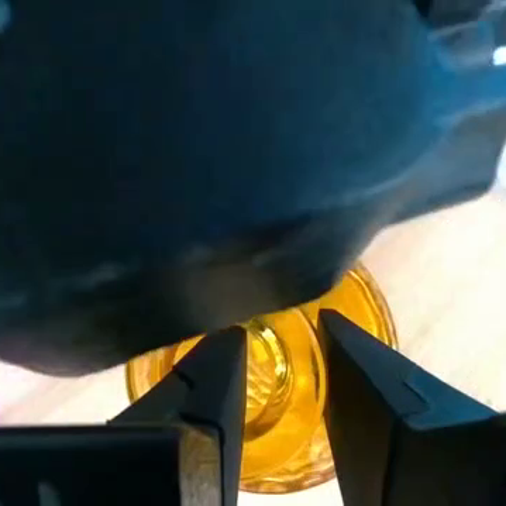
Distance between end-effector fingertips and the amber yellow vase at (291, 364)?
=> 8 mm
